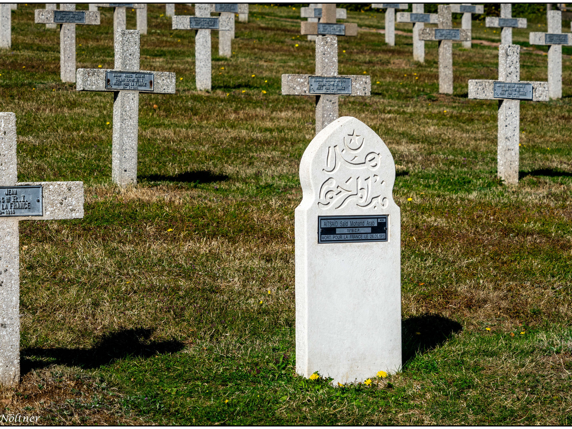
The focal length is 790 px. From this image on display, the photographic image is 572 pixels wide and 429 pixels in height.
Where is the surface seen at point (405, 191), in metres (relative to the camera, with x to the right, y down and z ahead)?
(1.72, -0.33, 11.25)

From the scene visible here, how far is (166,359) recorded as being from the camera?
580 cm

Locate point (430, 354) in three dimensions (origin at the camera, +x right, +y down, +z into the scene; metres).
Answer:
(1.10, 1.06, 5.91)

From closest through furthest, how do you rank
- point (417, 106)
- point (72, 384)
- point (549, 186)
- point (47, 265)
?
point (72, 384), point (47, 265), point (549, 186), point (417, 106)

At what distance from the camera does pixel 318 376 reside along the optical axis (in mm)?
5409

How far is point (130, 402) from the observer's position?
5.03 metres

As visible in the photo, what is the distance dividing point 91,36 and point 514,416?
76.2 ft

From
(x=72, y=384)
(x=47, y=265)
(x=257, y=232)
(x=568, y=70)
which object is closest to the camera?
(x=72, y=384)

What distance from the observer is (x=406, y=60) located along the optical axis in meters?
25.2

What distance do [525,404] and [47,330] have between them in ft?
12.0

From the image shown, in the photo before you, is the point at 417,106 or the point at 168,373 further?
the point at 417,106

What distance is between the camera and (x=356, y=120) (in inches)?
212

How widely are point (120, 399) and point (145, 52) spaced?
762 inches

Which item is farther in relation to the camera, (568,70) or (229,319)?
(568,70)

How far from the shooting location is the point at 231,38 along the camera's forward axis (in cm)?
2675

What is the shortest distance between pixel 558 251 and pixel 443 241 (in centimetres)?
129

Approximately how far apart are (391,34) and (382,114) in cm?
1304

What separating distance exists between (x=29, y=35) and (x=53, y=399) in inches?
847

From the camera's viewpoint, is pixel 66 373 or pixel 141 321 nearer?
pixel 66 373

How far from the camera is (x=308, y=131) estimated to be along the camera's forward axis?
50.4 feet

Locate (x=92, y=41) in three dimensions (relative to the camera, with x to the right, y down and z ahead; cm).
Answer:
(-600, -539, 2468)

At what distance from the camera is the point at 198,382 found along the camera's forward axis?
5371 mm

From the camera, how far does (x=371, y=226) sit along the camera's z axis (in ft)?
17.8
